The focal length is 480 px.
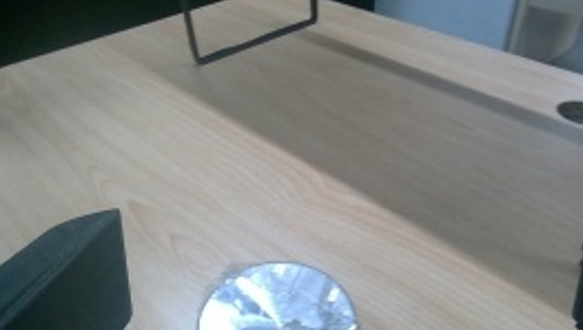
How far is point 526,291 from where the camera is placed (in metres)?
0.309

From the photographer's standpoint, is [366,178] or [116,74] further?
[116,74]

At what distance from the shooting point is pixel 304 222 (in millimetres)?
382

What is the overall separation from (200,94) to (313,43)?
0.669 ft

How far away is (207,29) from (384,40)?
0.915ft

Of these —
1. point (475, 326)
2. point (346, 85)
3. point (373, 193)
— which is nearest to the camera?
point (475, 326)

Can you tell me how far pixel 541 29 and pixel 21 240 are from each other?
1.996m

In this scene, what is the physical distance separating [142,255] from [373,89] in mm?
334

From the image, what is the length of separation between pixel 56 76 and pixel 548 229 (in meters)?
0.616

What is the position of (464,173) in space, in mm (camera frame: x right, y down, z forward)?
(153, 8, 421)

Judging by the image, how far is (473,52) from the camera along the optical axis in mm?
654

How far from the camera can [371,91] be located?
569 millimetres

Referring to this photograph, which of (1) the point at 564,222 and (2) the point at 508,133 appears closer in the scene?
(1) the point at 564,222

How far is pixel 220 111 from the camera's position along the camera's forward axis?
546 mm

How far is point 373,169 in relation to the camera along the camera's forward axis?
1.433 feet

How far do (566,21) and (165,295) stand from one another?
217.7cm

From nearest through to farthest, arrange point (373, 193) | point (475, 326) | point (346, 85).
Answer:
point (475, 326)
point (373, 193)
point (346, 85)

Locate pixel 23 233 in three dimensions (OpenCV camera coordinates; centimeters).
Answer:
(-21.7, 5.6, 39.4)

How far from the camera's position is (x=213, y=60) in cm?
66.9

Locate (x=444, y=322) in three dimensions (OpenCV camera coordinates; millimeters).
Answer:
(96, 99, 295)

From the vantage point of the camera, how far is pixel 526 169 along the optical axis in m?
0.423

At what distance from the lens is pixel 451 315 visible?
0.298m

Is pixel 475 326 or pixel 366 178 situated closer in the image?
pixel 475 326
